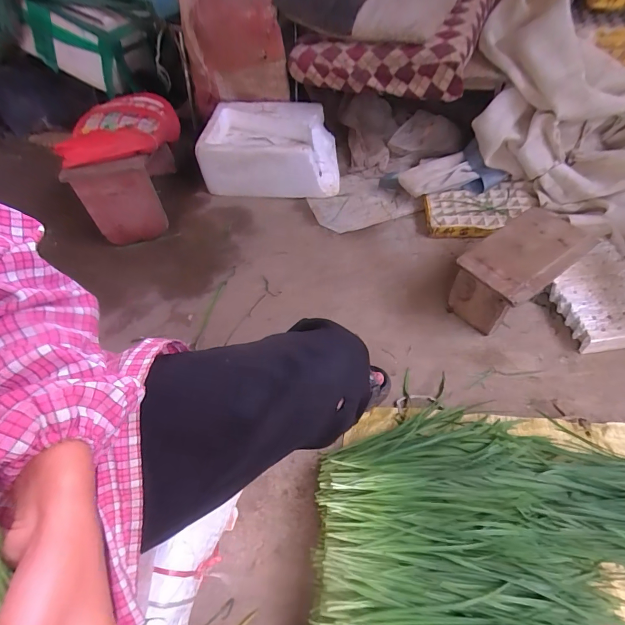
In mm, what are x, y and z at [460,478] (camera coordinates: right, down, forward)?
(248, 279, 636)

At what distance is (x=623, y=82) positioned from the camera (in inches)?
42.05

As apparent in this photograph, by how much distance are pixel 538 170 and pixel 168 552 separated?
1325 mm

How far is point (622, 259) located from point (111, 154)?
139.0 cm

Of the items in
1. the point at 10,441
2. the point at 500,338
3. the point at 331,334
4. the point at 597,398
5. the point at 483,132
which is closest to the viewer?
the point at 10,441

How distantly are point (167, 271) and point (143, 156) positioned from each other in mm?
322

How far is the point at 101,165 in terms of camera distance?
1.05 m

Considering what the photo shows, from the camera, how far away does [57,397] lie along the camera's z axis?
0.711 ft

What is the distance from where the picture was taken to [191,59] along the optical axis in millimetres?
1291

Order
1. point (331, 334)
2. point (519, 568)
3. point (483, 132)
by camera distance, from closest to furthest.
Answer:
1. point (331, 334)
2. point (519, 568)
3. point (483, 132)

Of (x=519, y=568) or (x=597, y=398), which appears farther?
(x=597, y=398)

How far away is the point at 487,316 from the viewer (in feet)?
2.81

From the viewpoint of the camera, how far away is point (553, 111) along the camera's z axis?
3.562 ft

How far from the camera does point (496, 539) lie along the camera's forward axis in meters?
0.56

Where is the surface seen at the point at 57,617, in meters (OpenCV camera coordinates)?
(-0.111, 0.132, 0.163)

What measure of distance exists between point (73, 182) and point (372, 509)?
112.1 centimetres

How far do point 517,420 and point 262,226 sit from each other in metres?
0.89

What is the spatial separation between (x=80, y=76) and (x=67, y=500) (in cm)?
180.2

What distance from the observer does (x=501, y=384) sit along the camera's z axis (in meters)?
0.82

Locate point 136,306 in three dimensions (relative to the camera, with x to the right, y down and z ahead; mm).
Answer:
(-489, -16, 1051)

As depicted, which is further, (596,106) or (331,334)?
(596,106)

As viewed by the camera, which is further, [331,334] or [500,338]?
[500,338]

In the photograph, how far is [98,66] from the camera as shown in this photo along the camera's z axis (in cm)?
140.5
